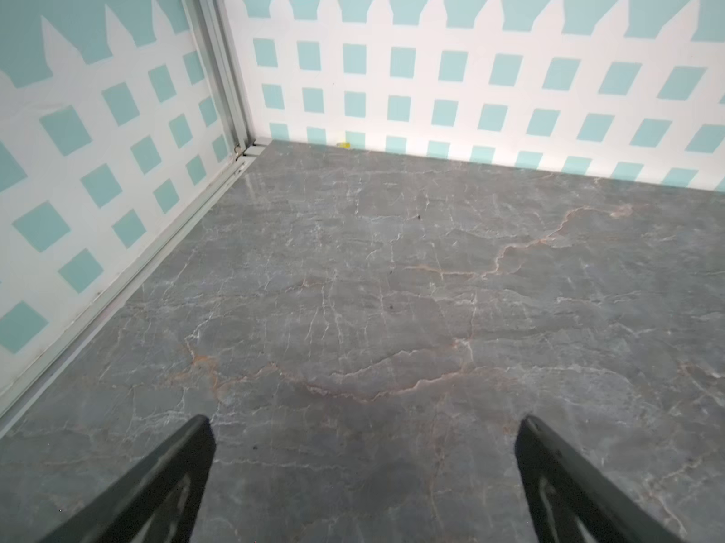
At what distance from the camera does the spot at pixel [145, 325] appear? Report lengths in cm. Roughly is fine. Answer in JSON.
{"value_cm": 23}

Along the viewing direction, how far away is the spot at pixel [350, 197]? Report lengths in cm. Roughly is fine. Answer in JSON.
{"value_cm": 33}

Ranking the spot at pixel [515, 315] and the spot at pixel [267, 508] by distance from the camera, which comes out farther? Answer in JSON.
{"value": "spot at pixel [515, 315]"}

What's the camera's distance to the spot at pixel [123, 445]? Report lengths in cm. Roughly is fine. Answer in JSON.
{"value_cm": 18}

